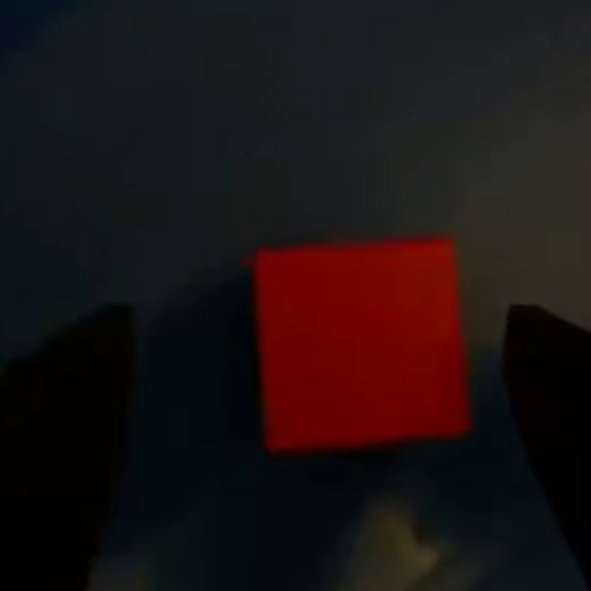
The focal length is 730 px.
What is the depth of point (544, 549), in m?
0.13
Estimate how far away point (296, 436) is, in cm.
10.0
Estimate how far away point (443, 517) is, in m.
0.13
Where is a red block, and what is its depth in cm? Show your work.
Position in the image: (359, 334)
Endpoints: (259, 352), (462, 338)
Size in the image = sqrt((462 - 259)**2 + (352 - 338)**2) = 203 px
Physical size ~ 2.8 cm
Depth = focal length * physical size / size in the image = 730 * 2.8 / 203 = 10.1 cm
